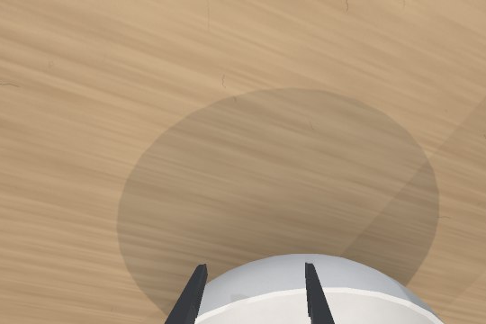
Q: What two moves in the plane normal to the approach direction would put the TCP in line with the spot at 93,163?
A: To center the spot at 93,163 on the tool axis, the gripper moves 8.6 cm left and 0.2 cm up.
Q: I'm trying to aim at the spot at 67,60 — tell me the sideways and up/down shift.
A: Lining the jaws up with the spot at 67,60 requires a translation of 8.4 cm left and 5.3 cm up.
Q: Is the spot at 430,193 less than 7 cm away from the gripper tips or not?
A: No
